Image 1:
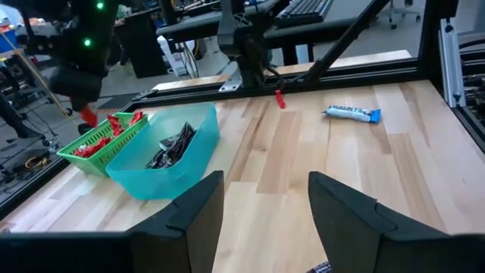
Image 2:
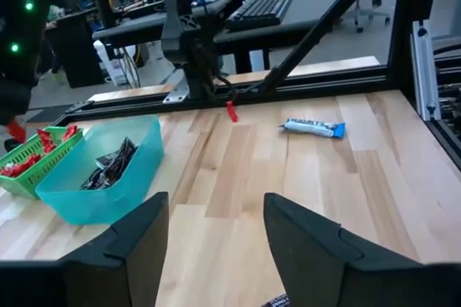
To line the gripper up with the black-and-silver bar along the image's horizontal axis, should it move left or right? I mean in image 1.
right
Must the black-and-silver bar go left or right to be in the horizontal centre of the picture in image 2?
left
